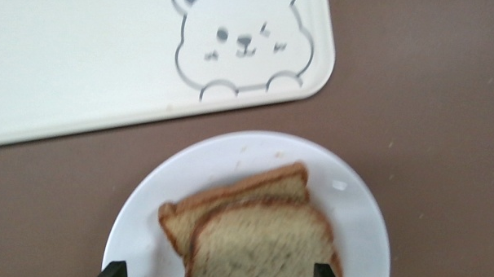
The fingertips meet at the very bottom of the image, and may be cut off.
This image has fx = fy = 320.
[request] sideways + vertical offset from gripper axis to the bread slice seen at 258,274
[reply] 2.1 centimetres to the right; 2.4 centimetres down
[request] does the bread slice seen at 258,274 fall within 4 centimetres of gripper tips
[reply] no
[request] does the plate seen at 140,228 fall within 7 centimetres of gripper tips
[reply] no
